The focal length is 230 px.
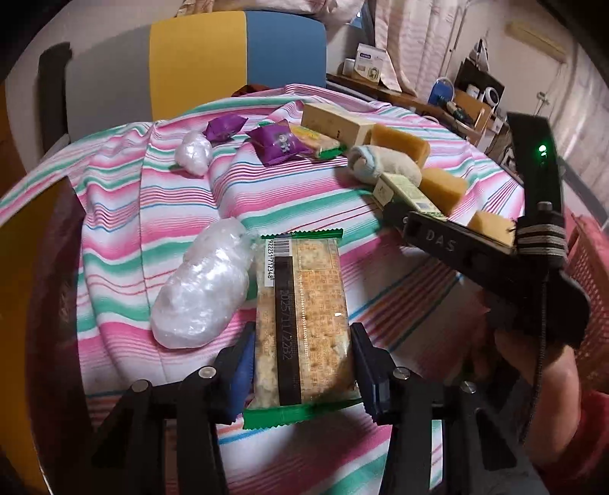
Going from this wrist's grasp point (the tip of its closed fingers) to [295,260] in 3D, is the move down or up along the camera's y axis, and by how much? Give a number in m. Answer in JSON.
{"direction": "up", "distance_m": 0.038}

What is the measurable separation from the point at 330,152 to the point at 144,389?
281mm

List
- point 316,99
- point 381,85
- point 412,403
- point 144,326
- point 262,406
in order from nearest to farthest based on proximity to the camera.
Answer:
1. point 412,403
2. point 262,406
3. point 144,326
4. point 316,99
5. point 381,85

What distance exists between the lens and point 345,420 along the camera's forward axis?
0.099 m

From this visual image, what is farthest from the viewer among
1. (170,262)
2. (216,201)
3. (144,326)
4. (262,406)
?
(216,201)

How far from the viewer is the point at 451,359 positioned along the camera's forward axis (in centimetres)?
12.2

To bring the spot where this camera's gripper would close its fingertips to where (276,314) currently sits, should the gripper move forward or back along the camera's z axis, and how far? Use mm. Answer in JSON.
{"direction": "back", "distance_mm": 22}

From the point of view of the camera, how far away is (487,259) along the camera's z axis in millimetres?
81

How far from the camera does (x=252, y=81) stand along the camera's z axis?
687 millimetres

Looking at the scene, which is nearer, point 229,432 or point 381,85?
point 229,432

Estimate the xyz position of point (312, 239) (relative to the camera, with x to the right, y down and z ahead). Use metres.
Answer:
(0.006, -0.016, 0.135)

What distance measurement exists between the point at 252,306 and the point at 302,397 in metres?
0.064

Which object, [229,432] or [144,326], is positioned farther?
[144,326]

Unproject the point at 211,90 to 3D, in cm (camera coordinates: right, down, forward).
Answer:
(-33.8, -65.7, 63.8)

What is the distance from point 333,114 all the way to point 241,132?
13.4 centimetres

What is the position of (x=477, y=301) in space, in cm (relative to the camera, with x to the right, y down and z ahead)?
(14.6, 3.0, 15.5)

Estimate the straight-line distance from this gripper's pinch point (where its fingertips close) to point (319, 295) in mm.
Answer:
27

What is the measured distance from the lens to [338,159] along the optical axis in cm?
26.9

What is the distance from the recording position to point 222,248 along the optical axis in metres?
0.116

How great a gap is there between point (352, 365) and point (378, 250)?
10.1 centimetres

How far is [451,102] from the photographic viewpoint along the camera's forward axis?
1.230m

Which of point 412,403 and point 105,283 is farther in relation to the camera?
point 105,283

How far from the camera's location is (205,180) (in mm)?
219

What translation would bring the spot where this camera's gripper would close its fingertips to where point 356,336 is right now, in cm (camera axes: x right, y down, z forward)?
(2.5, -0.3, -2.9)

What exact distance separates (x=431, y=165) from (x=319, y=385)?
397 millimetres

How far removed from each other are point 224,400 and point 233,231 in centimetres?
9.0

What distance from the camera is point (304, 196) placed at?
8.00 inches
